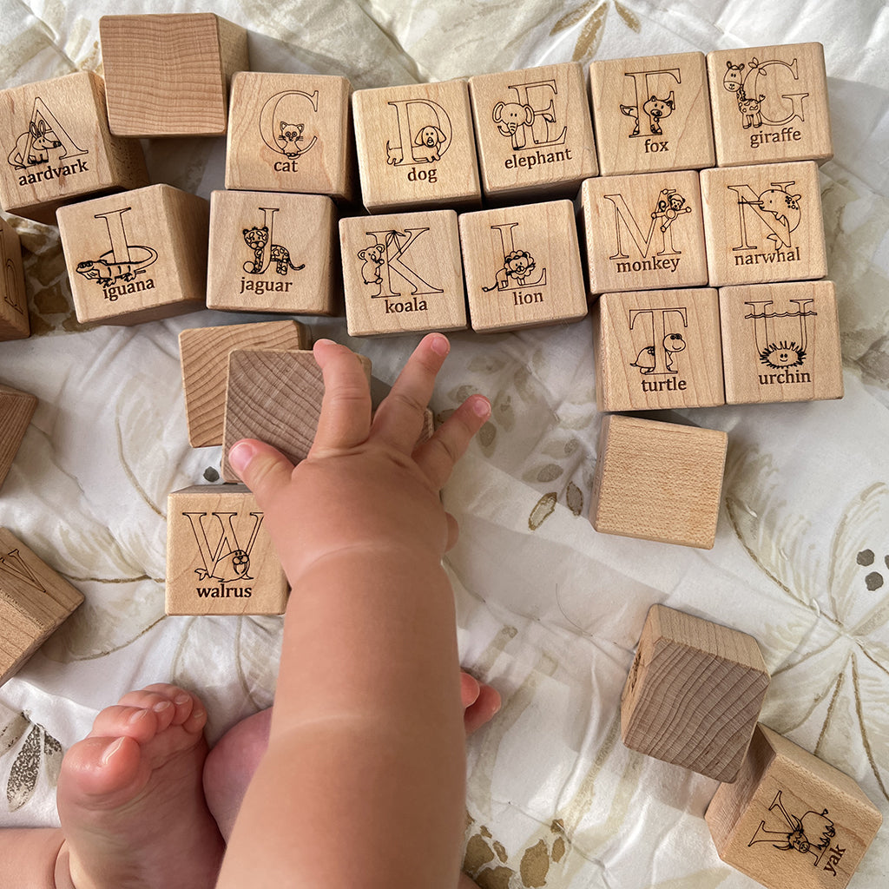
Can I get the width of the wooden alphabet block near 694,694? A rough figure will do.
Around 2 in, I'd say.
Estimate how far from the lens the wooden alphabet block near 694,694 is. A rough figure will do.
The camera is 11 in from the wooden alphabet block near 694,694.
